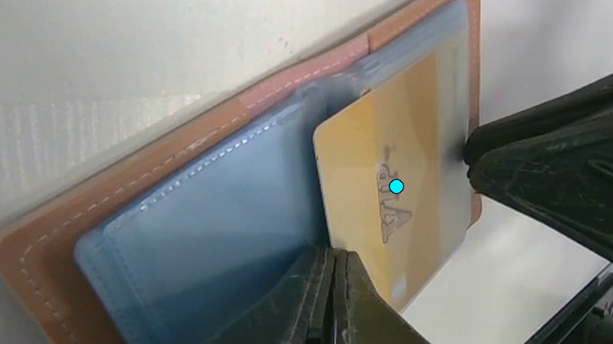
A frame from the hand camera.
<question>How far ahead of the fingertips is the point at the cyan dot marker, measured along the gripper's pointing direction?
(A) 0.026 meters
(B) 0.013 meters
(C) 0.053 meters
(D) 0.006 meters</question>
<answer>(A)</answer>
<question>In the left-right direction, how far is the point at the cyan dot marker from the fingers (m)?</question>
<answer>Right: 0.017 meters</answer>
